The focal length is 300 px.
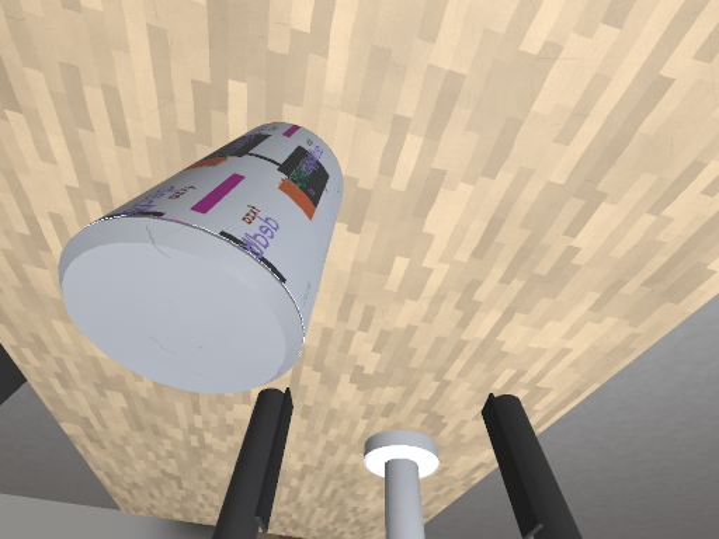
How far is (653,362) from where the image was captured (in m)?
1.40

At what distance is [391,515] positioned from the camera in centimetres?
30.6

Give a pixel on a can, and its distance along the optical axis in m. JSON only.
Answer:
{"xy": [211, 264], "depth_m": 0.067}

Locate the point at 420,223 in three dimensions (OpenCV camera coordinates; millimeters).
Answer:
(39, -29, 192)

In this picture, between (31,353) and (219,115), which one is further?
(31,353)

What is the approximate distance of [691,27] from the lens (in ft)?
0.43

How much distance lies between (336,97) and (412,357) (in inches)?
8.39

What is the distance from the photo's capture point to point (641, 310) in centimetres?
22.4

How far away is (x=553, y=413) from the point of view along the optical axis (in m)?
0.31

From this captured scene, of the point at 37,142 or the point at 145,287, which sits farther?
the point at 37,142

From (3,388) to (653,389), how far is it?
2775mm

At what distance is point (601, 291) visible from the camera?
0.706 ft

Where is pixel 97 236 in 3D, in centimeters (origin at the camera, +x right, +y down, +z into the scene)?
(-5.8, -0.7, 6.6)

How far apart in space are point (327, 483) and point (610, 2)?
0.57 m

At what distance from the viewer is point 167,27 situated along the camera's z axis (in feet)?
0.46

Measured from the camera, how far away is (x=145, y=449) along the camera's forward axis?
42.1 centimetres

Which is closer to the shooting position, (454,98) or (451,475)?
(454,98)

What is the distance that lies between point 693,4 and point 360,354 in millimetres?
277
